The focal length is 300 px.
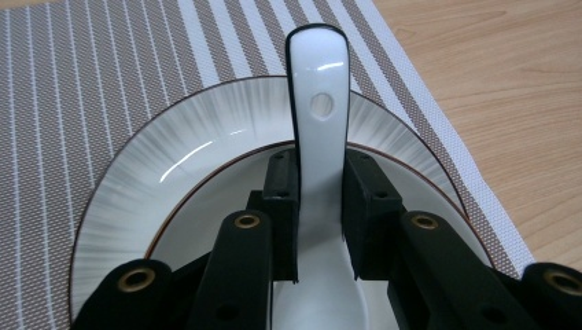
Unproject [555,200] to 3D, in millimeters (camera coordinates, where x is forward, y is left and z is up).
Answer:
(190, -169, -22)

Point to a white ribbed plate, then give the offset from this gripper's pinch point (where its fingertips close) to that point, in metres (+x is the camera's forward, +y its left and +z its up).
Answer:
(172, 145), offset (0.045, 0.073, 0.018)

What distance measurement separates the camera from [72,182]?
0.168m

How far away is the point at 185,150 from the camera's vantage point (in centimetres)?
16.2

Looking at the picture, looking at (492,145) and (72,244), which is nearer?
(72,244)

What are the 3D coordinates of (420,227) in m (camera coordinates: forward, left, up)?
(0.070, -0.031, -0.015)

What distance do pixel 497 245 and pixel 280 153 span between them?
15.7 cm

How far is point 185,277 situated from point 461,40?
0.265 metres

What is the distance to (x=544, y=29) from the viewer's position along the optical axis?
248 millimetres

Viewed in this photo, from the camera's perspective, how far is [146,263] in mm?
62

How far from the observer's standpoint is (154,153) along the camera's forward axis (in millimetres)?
154

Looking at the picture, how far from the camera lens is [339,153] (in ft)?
0.292

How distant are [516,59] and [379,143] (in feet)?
0.530

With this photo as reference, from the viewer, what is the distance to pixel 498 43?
0.238 m

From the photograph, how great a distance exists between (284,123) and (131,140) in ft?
0.269

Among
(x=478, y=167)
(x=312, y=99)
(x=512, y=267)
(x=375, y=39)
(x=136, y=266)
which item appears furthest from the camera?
(x=375, y=39)

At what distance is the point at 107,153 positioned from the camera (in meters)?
0.176

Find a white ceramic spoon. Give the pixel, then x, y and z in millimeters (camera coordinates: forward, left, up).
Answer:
(317, 117), at (84, -7, 13)
